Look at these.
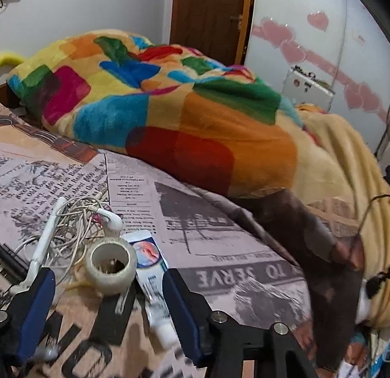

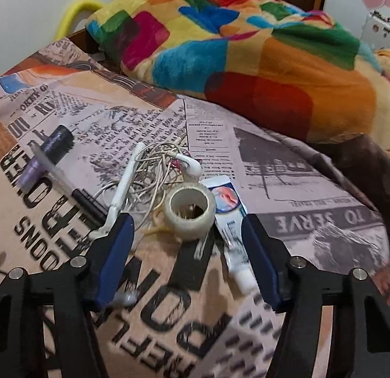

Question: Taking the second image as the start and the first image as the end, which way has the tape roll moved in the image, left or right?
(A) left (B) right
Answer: A

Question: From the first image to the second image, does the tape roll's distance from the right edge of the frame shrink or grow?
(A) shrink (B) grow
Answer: A

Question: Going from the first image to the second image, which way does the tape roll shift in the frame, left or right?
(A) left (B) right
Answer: B

